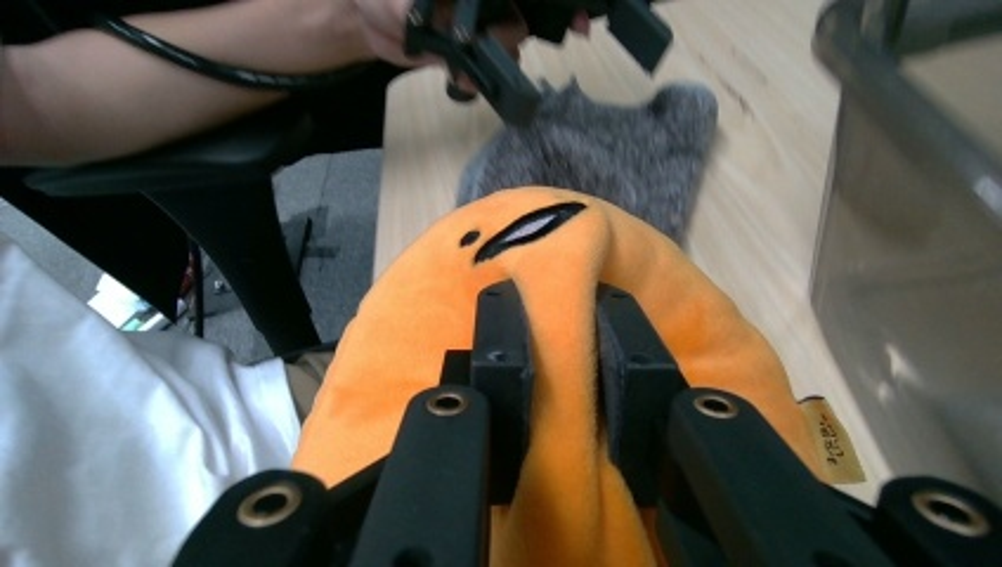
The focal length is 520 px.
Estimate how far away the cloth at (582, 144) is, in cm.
31.1
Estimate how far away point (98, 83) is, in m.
0.344
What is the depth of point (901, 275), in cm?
16.2
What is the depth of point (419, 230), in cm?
34.3
